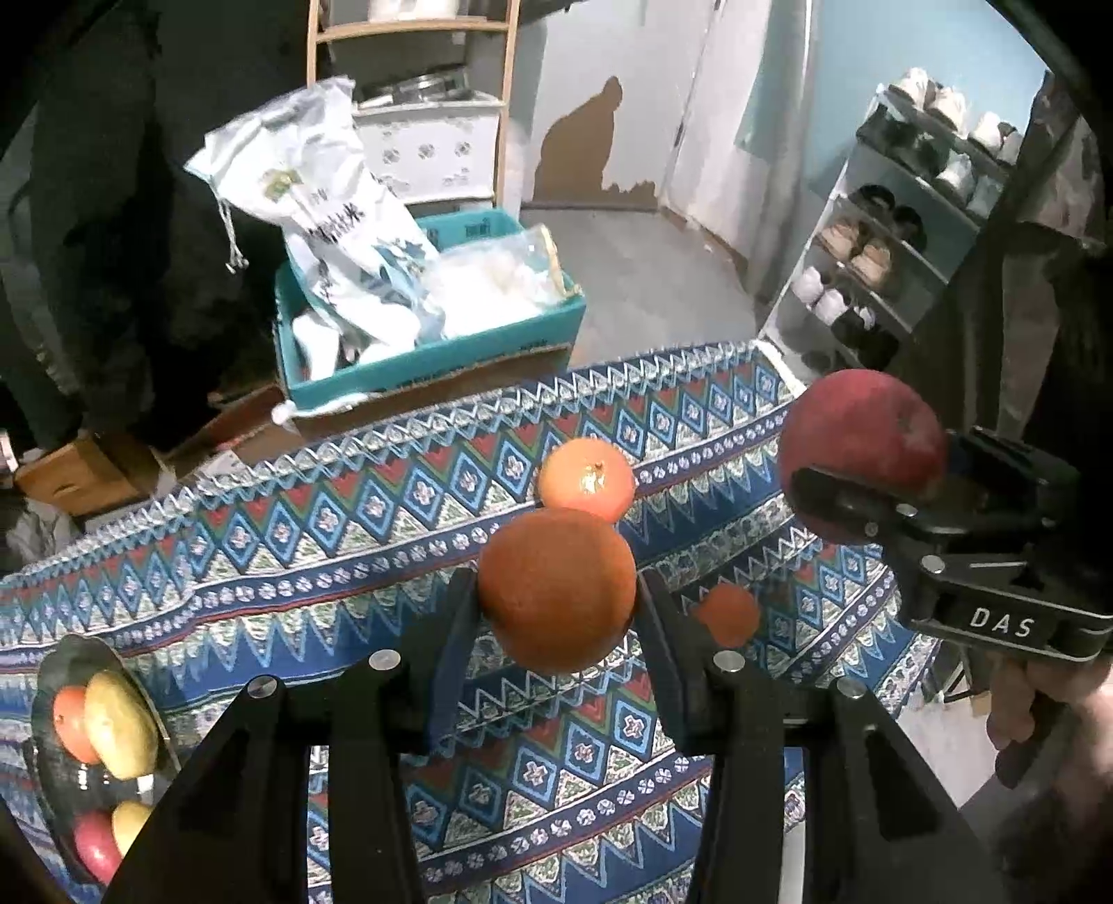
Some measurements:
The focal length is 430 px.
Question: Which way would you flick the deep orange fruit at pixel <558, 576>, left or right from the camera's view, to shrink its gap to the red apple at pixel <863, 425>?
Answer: Right

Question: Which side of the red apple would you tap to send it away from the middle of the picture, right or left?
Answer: Left

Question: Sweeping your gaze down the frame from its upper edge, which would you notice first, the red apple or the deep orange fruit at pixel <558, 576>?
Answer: The red apple

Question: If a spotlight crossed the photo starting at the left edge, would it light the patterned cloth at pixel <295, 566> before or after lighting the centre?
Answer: Before

